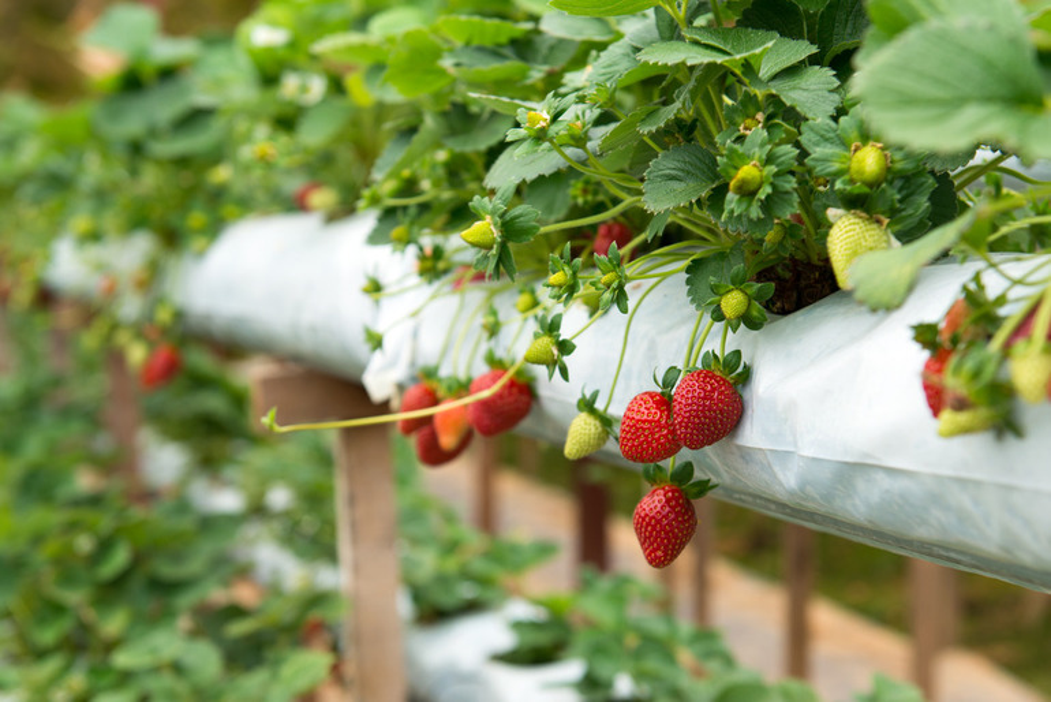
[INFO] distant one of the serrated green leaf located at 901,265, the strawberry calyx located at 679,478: The strawberry calyx
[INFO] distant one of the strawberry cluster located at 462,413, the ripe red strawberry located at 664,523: The strawberry cluster
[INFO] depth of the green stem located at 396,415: 74 centimetres
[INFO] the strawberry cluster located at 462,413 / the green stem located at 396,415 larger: The green stem
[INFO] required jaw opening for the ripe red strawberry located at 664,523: 3 centimetres
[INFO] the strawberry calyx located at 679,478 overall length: 4 centimetres
